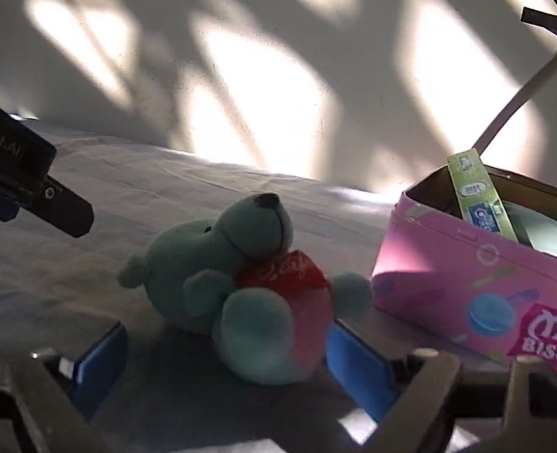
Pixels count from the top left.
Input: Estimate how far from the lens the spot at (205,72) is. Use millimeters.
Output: 524 millimeters.
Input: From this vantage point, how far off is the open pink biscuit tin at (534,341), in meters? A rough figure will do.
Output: 0.23 meters.
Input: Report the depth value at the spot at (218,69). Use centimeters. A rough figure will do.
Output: 52 centimeters.
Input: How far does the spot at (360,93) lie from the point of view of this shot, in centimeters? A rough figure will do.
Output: 51 centimeters.
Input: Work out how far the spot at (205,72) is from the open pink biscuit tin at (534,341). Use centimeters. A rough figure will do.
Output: 44 centimeters.
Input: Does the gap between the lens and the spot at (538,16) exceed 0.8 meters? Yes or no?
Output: No.
